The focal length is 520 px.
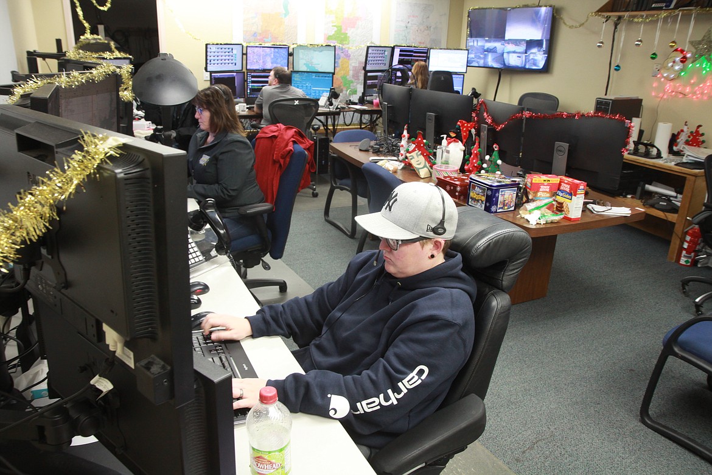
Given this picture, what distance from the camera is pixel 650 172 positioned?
4480 mm

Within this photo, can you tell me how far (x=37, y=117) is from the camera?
31.4 inches

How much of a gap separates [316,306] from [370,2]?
6.27 meters

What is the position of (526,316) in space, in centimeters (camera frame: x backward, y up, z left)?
(-312, -48, -102)

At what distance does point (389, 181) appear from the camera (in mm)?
2938

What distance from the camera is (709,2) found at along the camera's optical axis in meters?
4.32

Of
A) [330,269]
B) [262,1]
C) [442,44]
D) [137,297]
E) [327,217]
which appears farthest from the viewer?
[442,44]

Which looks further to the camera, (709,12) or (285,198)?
(709,12)

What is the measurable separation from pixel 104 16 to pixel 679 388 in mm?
6118

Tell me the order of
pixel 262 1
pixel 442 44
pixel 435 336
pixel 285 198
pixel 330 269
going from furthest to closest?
pixel 442 44 → pixel 262 1 → pixel 330 269 → pixel 285 198 → pixel 435 336

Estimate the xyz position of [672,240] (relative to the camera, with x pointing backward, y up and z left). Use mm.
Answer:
(-4082, -26, -2477)

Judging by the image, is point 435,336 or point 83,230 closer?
point 83,230

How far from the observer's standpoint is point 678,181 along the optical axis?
4527mm

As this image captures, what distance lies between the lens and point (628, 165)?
4.37 metres

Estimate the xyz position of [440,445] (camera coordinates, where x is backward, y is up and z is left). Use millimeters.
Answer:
(-1211, -483, -196)

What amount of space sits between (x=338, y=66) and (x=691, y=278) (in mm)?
5062

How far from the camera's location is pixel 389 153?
4094 millimetres

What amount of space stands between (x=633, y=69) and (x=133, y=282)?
18.6 ft

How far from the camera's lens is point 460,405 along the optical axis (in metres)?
1.29

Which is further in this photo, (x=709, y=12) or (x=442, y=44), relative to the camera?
(x=442, y=44)

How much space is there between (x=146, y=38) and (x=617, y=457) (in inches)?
235

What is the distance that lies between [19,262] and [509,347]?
249 cm

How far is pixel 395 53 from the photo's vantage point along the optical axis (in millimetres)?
7027
